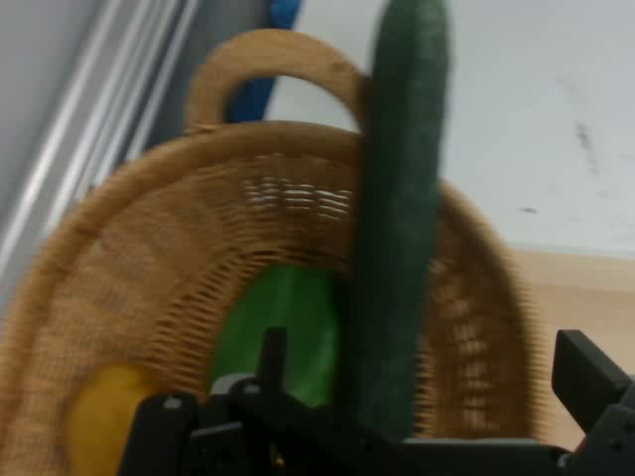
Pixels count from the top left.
depth check: the cucumber seen at <397, 228> beyond point <477, 263>? -> No
I want to know how far point <319, 251> is from the camera. -> 35.4 cm
Which is farther from the spot the photo was taken from, point <496, 408> or point <542, 37>? -> Point <542, 37>
Estimate the distance between the camera and point <618, 314>. -> 33.6 cm
What's the depth to point <99, 59>? -> 49.3 cm
For this image, is point <21, 225> less than 80 cm away from the camera? -> Yes
Could you tell me how far apart point <542, 37> and the cucumber seen at <397, 228> really are? -> 26.4 cm
